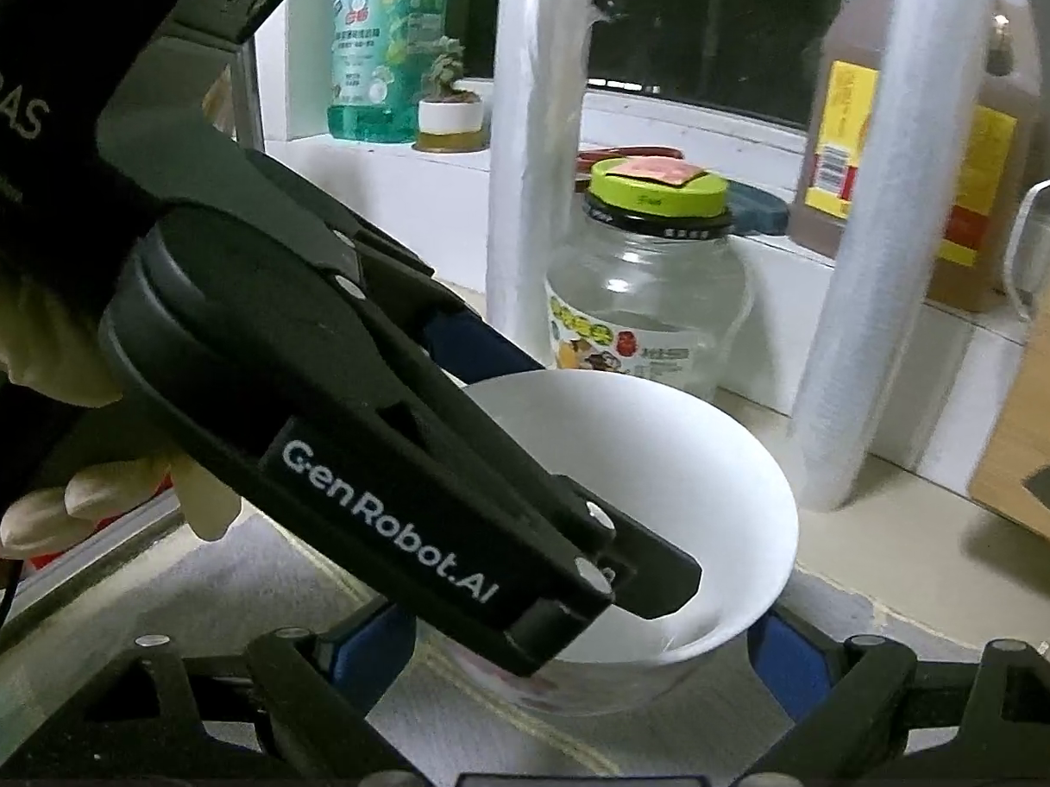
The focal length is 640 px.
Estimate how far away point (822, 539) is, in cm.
31.4
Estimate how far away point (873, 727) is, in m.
0.068
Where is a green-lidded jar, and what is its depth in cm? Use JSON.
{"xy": [650, 295], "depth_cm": 30.9}
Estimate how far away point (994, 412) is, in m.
0.320
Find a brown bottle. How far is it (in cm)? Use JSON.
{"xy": [966, 280], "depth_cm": 30.6}
